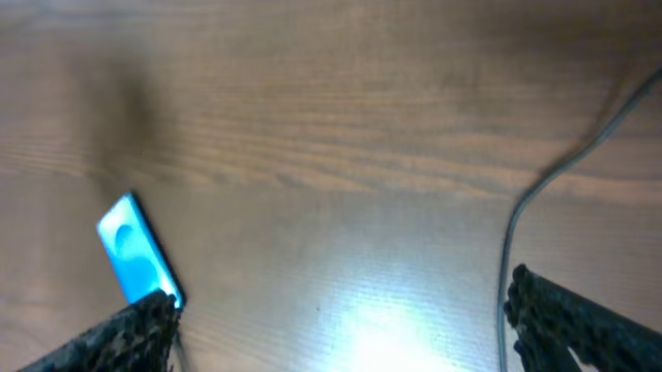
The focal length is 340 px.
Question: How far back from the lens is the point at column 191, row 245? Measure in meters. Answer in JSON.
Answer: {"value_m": 0.372}

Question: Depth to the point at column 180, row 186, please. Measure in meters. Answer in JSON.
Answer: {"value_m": 0.381}

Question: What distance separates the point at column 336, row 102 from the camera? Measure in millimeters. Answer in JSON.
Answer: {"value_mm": 311}

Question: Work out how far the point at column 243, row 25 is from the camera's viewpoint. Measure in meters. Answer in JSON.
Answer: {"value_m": 0.354}

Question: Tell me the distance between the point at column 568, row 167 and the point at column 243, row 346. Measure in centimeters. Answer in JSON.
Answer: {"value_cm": 33.2}

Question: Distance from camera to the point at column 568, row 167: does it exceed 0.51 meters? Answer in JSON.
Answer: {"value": false}

